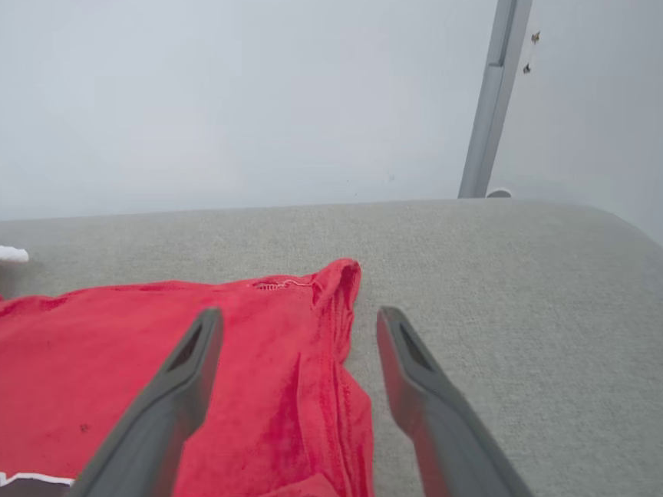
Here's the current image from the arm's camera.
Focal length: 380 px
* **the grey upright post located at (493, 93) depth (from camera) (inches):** 19.9
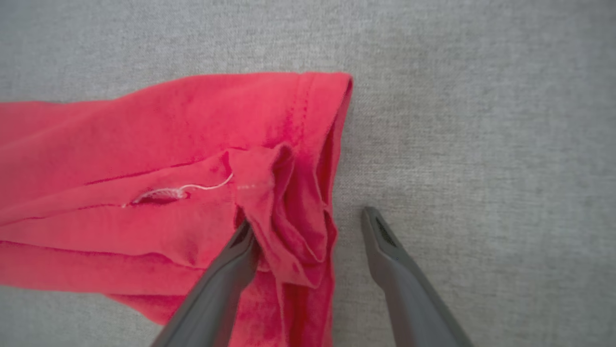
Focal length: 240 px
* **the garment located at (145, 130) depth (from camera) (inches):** 4.1
